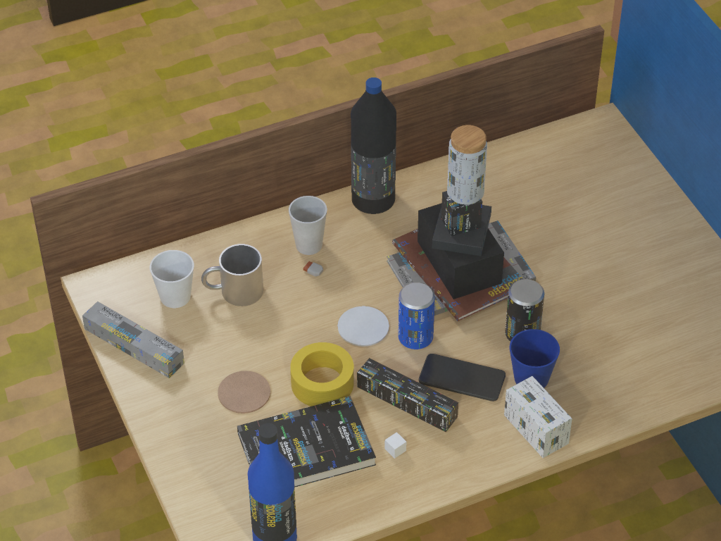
Input: What is the distance between the camera and the can at pixel (416, 315) in m?
Output: 3.38
Input: Has the spot at (274, 473) got more than 5 m of space between it and the camera?
Output: nope
Input: How far does the bottle at pixel (272, 491) lie from the point of view of this shot in m?
Output: 3.01
Input: How far does the mug at pixel (239, 275) lie from the point of view of this shot in m?
Output: 3.46
